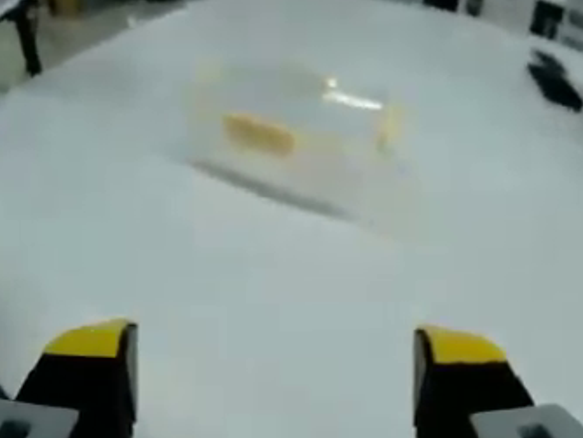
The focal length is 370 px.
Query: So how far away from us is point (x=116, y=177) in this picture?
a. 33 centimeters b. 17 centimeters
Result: a
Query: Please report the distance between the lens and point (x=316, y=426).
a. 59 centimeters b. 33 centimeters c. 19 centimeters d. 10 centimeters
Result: c
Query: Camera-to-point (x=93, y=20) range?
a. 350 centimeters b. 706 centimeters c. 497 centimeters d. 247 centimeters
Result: a
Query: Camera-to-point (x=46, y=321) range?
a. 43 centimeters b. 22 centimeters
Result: b
